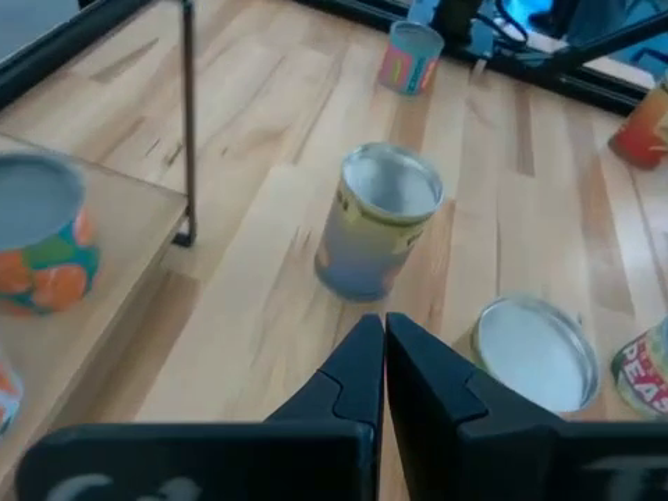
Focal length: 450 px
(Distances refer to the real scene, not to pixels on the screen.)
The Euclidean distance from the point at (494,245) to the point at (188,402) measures 29.1 centimeters.
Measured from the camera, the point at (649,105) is 52.0 centimeters away.
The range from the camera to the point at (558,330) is 24.5 centimeters.
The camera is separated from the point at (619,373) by 34.1 centimeters.
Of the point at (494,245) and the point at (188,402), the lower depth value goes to the point at (188,402).
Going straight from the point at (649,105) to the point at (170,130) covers 53.4 centimeters.
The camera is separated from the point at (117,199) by 29.8 centimeters.
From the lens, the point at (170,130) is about 41.5 centimeters away.
